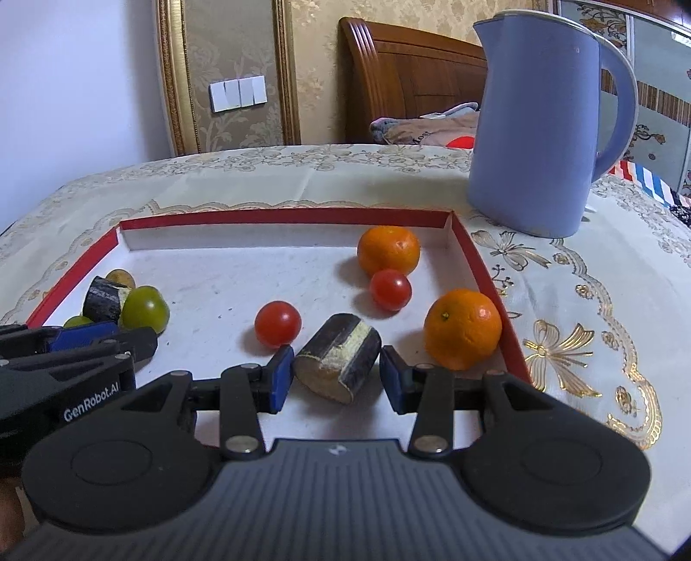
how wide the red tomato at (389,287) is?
2.5 centimeters
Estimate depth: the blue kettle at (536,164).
25.6 centimeters
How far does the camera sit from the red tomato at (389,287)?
19.6 centimeters
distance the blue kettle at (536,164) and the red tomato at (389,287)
20.6 centimeters
